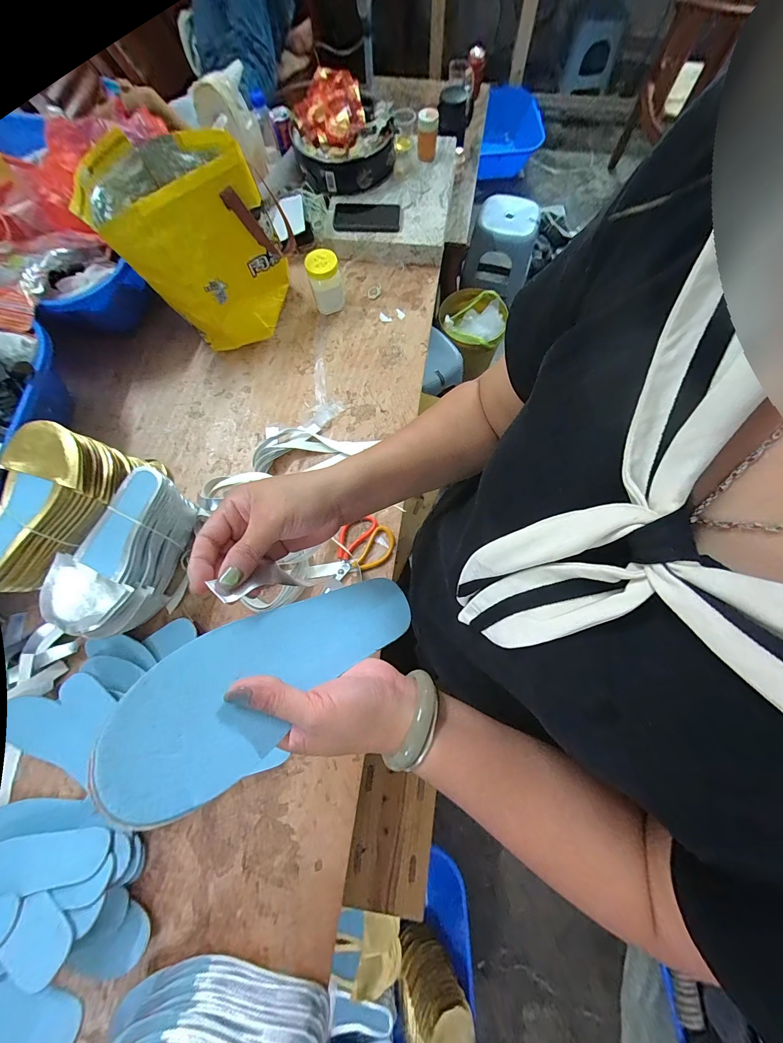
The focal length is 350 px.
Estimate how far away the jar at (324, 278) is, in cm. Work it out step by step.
Edge pixels: (316, 248), (336, 313)
Physical size ~ 15.6 cm
Apparent size = sqrt((336 - 316)**2 + (313 - 248)**2) = 68 px
Depth = focal length * physical size / apparent size = 350 * 15.6 / 68 = 80.3 cm
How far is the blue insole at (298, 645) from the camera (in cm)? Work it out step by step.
Edge pixels: (90, 783), (408, 607)
Physical size ~ 27.3 cm
Apparent size = sqrt((408 - 90)**2 + (783 - 607)**2) = 363 px
Depth = focal length * physical size / apparent size = 350 * 27.3 / 363 = 26.3 cm
